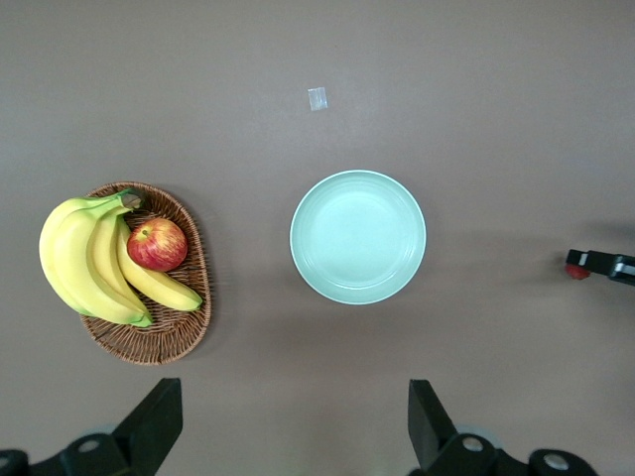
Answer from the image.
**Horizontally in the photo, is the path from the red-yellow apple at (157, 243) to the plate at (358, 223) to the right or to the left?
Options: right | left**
right

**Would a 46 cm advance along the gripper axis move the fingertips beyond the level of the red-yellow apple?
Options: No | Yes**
Yes

